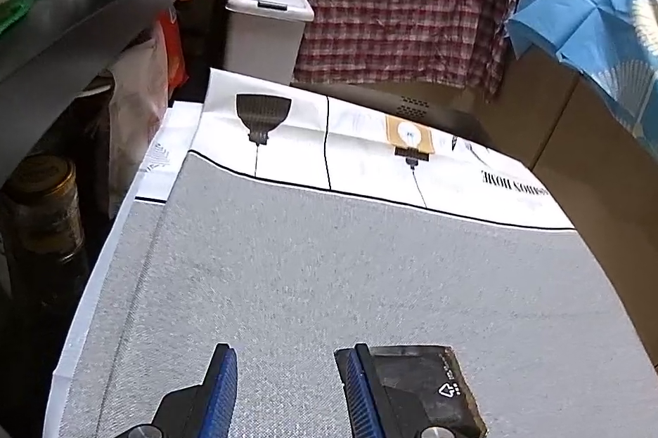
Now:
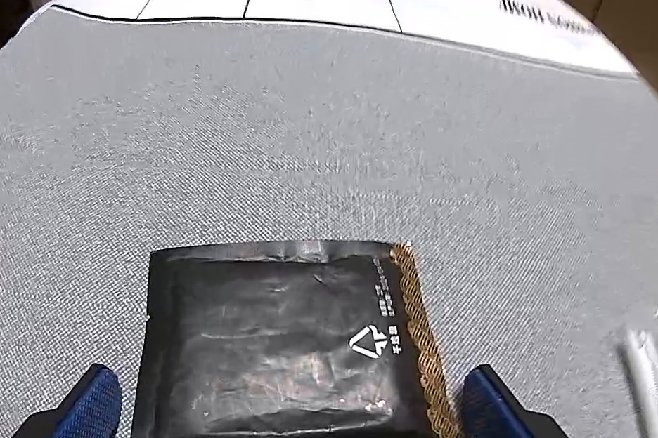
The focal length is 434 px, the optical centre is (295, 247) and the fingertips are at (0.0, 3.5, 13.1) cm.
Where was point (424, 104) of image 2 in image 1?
[447, 264]
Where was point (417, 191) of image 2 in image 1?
[451, 319]
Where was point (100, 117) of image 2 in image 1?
[269, 261]
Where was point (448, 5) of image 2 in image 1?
[452, 182]
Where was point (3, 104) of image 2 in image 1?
[199, 240]
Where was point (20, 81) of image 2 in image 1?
[199, 221]
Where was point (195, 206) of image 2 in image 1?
[349, 326]
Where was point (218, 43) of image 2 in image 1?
[320, 211]
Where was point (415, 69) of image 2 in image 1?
[438, 237]
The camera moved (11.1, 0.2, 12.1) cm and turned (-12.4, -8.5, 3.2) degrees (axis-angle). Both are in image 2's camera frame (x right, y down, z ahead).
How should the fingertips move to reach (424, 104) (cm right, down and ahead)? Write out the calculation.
Same point in image 1: (447, 264)
Lens distortion: large, but it mostly cancels out here
Corrected for the turn = (447, 264) rotated by (12.4, 8.5, -3.2) degrees = (526, 156)
Shift in x = 526 - 424 = 102 px
Pixels from centre = 526 - 295 = 231 px
Depth = (focal length * move right - pixels from centre * move ahead) / shift = (434 * 11.1 - 231 * 12.1) / 102 = (4817.4 - 2795.1) / 102 = 2022.3 / 102 = 19.8 cm
Right of the camera ~ 6.4 cm
Down from the camera ~ -7.0 cm
Offset = (right, down, depth) - fingertips = (6.4, -7.0, 19.8) - (0.0, 3.5, 13.1) = (6.4, -10.5, 6.7) cm
Would closing now pinch that exact spot? no
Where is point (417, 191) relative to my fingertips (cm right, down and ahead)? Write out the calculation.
Same point in image 1: (451, 319)
Lens distortion: too large to triangulate
Estimated depth ~ 15.9 cm
Right of the camera = (x - centre x) * depth / focal length = (417 - 295) * 15.9 / 434 = 4.5 cm
Down from the camera = (y - centre y) * depth / focal length = (191 - 247) * 15.9 / 434 = -2.1 cm
Offset = (right, down, depth) - fingertips = (4.5, -2.1, 15.9) - (0.0, 3.5, 13.1) = (4.5, -5.6, 2.8) cm
Would closing now pinch that exact spot? no
